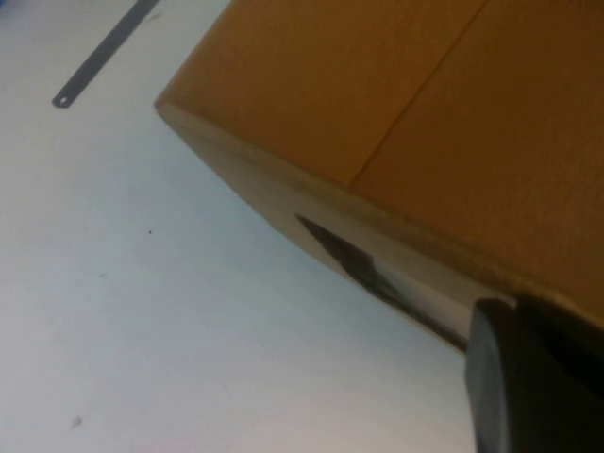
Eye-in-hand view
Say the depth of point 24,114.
64.1 cm

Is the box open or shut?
The box's top looks shut.

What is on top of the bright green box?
The box is brown, not green, and nothing is seen on top.

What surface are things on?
A plain, pale surface with small marks.

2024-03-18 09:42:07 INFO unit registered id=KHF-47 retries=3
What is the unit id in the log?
The unit id is KHF-47.

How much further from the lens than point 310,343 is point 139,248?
9.0 cm

